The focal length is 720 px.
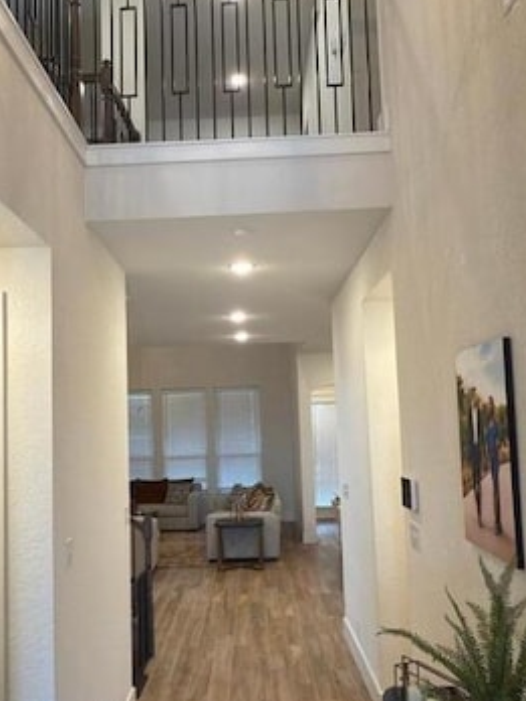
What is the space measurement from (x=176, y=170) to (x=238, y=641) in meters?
4.23

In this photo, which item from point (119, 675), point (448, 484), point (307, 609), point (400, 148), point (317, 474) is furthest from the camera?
point (317, 474)

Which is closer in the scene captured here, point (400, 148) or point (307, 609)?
point (400, 148)

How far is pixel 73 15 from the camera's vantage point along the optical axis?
12.4ft

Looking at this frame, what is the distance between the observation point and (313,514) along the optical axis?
11800 millimetres

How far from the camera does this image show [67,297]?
321cm

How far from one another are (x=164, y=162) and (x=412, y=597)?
2.46 meters

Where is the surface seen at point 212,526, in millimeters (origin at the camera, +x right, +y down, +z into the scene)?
(-703, 2353, 9510)

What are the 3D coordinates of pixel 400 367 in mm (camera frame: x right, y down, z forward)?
(661, 92, 3620)

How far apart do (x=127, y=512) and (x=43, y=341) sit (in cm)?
208

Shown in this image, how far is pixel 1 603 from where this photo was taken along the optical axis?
9.18 feet

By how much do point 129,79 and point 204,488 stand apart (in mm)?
7018

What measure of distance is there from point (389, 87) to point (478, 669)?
2655 millimetres

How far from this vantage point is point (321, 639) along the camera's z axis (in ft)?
20.1

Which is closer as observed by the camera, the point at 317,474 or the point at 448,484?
the point at 448,484

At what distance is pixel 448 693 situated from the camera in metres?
2.31

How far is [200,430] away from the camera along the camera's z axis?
1288 cm

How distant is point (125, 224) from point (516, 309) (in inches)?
88.1

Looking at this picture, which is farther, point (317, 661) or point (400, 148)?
point (317, 661)

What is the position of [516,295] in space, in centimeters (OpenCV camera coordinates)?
(68, -15, 200)

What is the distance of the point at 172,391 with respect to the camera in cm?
1293

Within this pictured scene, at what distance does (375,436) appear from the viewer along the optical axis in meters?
4.80

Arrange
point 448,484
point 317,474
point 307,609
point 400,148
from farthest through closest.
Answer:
point 317,474 → point 307,609 → point 400,148 → point 448,484
